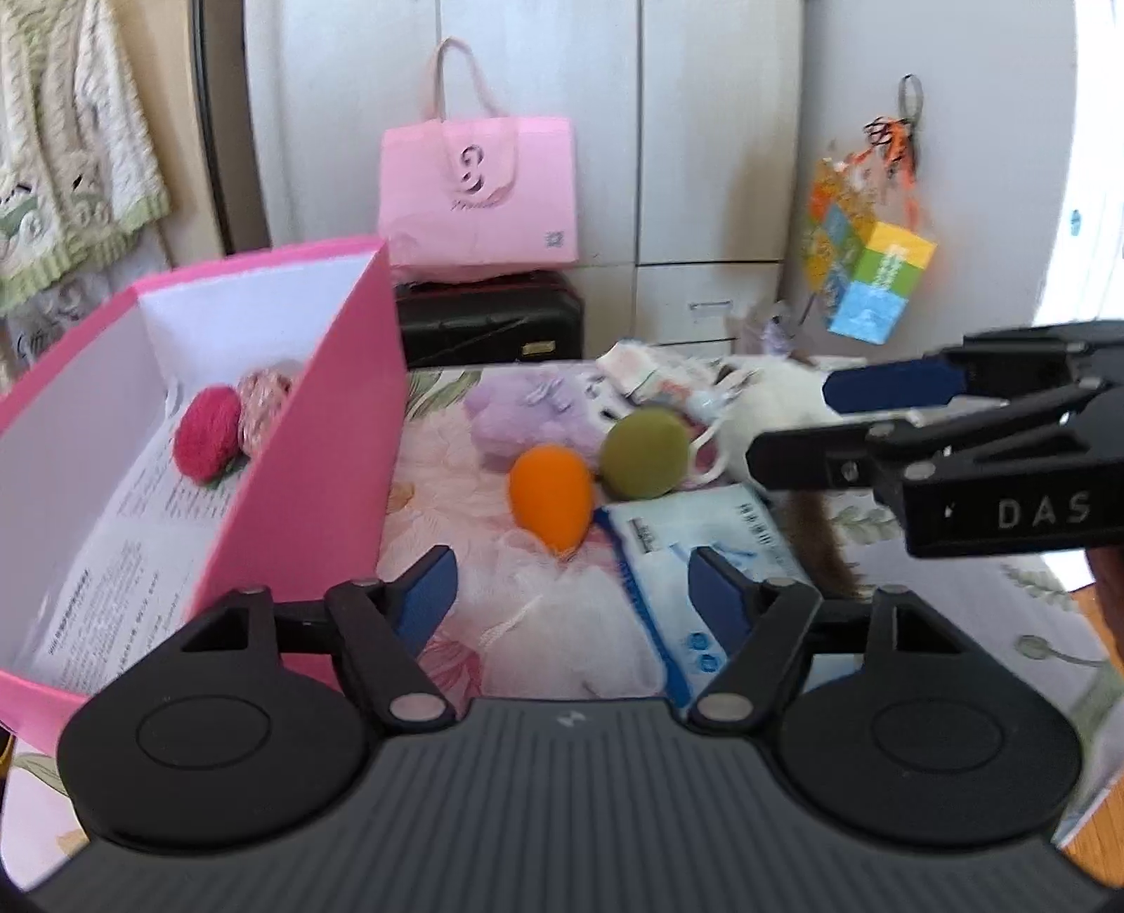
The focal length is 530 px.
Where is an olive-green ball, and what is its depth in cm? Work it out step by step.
Position in the image: (647, 454)
Edges: (644, 406), (644, 499)
Size in the image = 499 - 406 = 93 px
True size ~ 4.3 cm
Distance = focal length * true size / size in the image = 530 * 4.3 / 93 = 24.5 cm
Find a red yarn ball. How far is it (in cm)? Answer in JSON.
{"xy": [208, 443], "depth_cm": 25.0}
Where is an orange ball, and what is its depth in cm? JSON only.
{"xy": [552, 496], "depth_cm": 22.9}
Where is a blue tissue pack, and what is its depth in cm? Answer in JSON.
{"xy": [658, 574], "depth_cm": 20.3}
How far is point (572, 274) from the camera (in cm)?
99.7
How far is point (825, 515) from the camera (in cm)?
21.2
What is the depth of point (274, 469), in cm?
12.8
